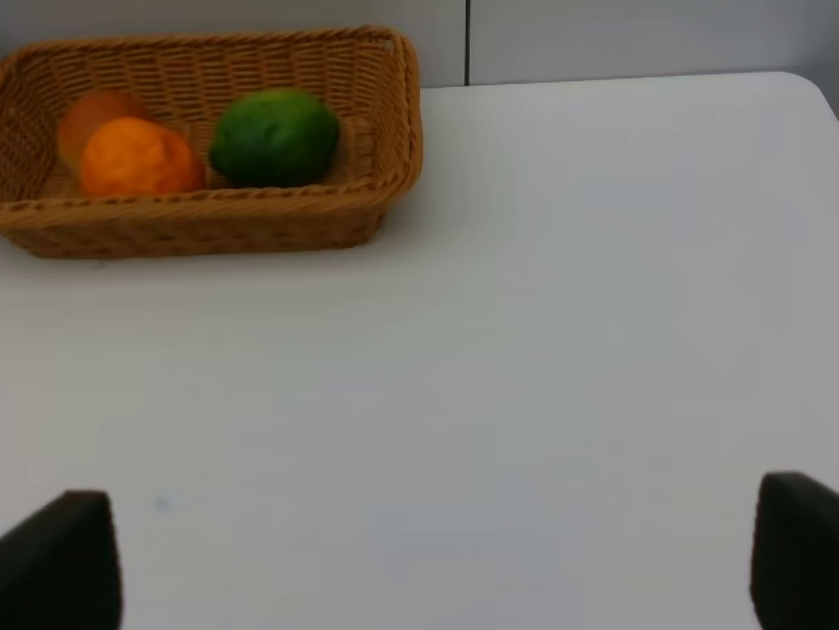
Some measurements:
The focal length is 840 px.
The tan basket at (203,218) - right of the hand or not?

no

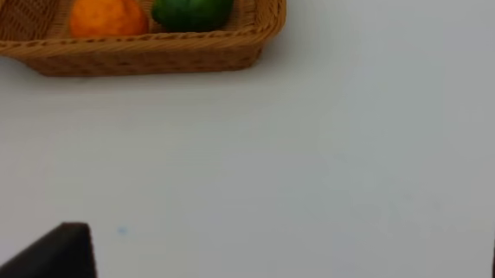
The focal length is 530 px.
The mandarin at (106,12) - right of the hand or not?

no

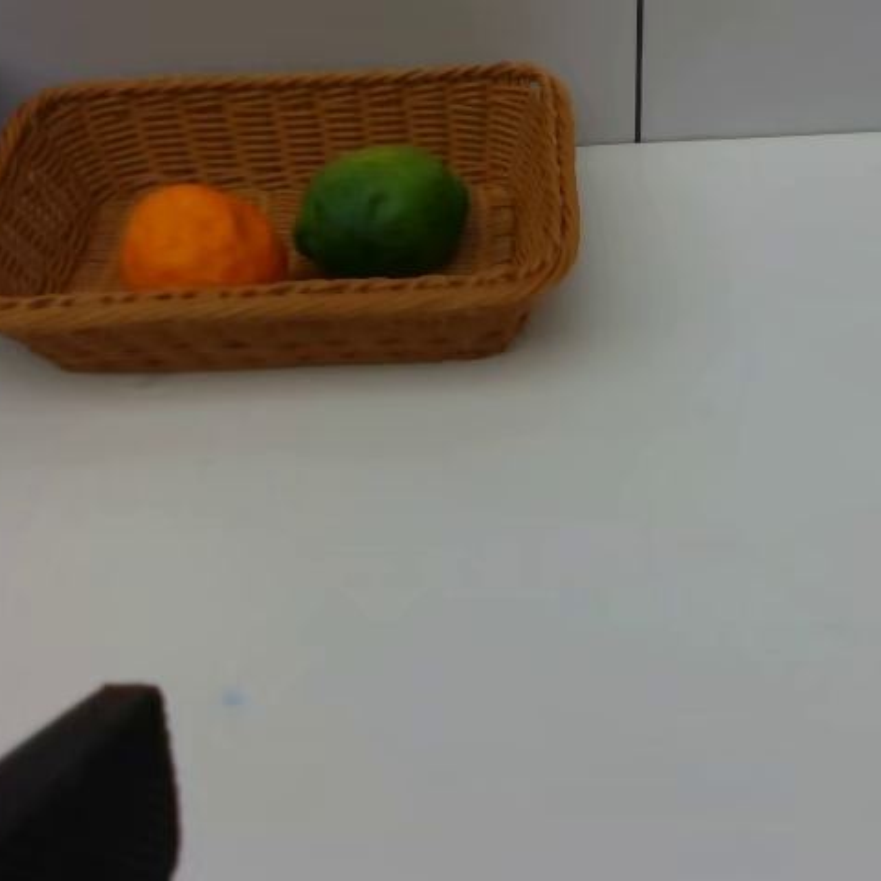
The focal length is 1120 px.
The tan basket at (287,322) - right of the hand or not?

no

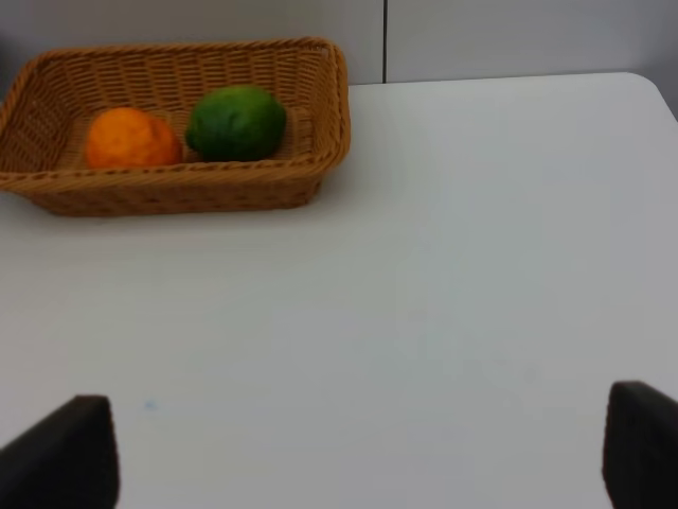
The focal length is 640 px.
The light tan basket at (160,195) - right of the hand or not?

no

